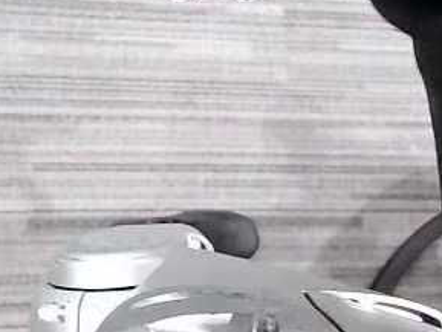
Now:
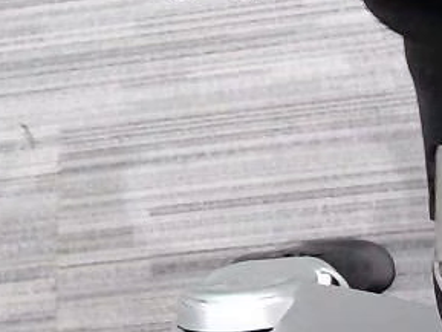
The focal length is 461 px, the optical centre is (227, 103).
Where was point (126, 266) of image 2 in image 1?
[0, 218]
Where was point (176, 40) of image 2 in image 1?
[87, 0]
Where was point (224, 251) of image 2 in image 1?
[103, 212]
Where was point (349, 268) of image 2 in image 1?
[218, 236]
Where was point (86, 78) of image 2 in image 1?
out of view
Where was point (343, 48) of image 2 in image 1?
[248, 36]
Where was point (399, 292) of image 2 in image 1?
[260, 264]
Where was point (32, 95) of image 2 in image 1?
out of view
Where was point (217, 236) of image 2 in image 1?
[99, 197]
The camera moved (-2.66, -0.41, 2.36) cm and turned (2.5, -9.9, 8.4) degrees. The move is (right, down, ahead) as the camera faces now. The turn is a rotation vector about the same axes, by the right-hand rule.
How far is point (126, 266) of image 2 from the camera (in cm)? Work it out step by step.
In image 1: (0, 218)
Lens distortion: small
Without the rotation = (0, 218) rotated by (-2.5, 9.9, -8.4) degrees = (109, 256)
Disparity in x = 109 - 126 = -17 px
Pixels from centre = 109 - 227 = -118 px
Depth = (focal length * move right - pixels from centre * move ahead) / disparity = (461 * (-2.66) - (-118) * 2.36) / (-17) = (-1226.26 - (-278.48)) / (-17) = -947.78 / (-17) = 55.8 cm
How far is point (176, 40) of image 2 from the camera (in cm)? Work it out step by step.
In image 1: (87, 0)
Lens distortion: small
Without the rotation = (87, 0) rotated by (-2.5, 9.9, -8.4) degrees = (160, 39)
Disparity in x = 160 - 176 = -16 px
Pixels from centre = 160 - 227 = -67 px
Depth = (focal length * move right - pixels from centre * move ahead) / disparity = (461 * (-2.66) - (-67) * 2.36) / (-16) = (-1226.26 - (-158.12)) / (-16) = -1068.14 / (-16) = 66.8 cm
